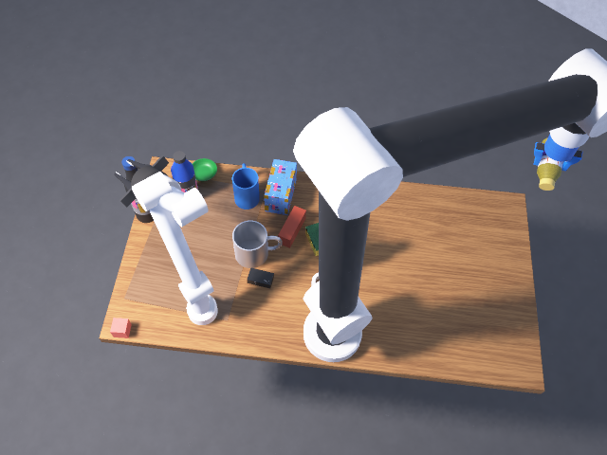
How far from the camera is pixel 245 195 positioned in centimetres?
155.4

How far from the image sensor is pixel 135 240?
155.5cm

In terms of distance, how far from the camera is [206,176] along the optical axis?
1.66 metres

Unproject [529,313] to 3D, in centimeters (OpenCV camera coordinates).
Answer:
(55.2, 21.0, 148.5)

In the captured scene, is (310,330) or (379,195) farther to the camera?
(310,330)

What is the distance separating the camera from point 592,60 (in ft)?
3.41

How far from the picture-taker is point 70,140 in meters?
2.71

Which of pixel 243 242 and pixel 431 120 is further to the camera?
pixel 243 242

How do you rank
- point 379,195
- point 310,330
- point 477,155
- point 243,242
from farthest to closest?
1. point 477,155
2. point 243,242
3. point 310,330
4. point 379,195

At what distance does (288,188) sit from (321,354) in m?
0.44

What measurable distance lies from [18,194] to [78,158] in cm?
29.6

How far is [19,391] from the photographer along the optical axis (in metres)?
2.13

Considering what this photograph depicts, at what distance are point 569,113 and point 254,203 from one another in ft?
2.75

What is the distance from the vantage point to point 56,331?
2249mm

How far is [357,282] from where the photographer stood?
1.11m

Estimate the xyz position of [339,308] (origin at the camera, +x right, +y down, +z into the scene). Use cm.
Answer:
(7.0, 16.0, 119.1)

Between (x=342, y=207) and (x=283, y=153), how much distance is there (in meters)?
1.95

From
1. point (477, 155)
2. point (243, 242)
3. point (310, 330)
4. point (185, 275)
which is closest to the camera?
point (185, 275)

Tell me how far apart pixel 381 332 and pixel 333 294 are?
36.2 centimetres

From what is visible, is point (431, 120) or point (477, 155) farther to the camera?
point (477, 155)

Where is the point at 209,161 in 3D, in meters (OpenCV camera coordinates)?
(-0.263, -0.184, 1.672)

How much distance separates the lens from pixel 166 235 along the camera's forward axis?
1.20 metres

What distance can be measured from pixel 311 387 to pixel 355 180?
1.55m
